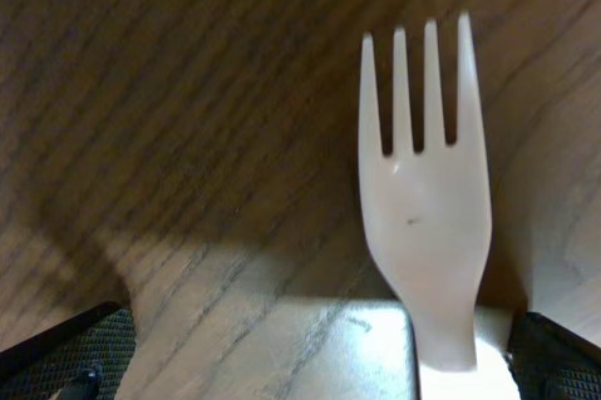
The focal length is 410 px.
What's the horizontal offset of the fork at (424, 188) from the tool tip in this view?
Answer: 2.0 cm to the right, more or less.
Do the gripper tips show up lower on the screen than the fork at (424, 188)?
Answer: Yes.
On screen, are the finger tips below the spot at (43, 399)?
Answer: No.
